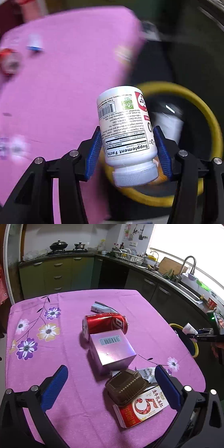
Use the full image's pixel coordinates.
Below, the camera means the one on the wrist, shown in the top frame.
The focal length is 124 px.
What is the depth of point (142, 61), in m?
1.19
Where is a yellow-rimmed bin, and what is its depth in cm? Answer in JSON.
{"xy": [214, 120], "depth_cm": 20.4}
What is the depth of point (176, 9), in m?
0.77
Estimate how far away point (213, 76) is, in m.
0.49
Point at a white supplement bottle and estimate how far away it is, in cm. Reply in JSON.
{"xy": [125, 128], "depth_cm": 8.8}
